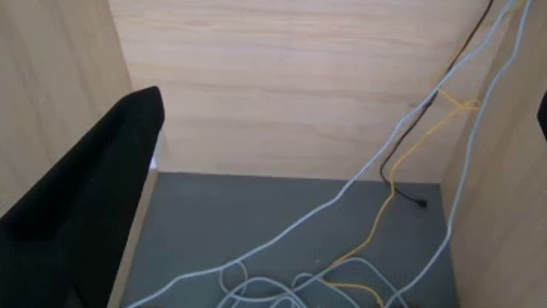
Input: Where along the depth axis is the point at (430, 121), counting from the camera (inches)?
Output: That's 44 in.
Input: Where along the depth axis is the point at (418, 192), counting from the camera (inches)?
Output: That's 50 in.
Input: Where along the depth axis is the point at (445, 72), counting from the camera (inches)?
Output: That's 39 in.
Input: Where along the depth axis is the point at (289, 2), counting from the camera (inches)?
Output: That's 35 in.
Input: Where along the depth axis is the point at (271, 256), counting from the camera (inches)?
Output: That's 47 in.
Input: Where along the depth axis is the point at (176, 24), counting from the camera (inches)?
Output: That's 38 in.
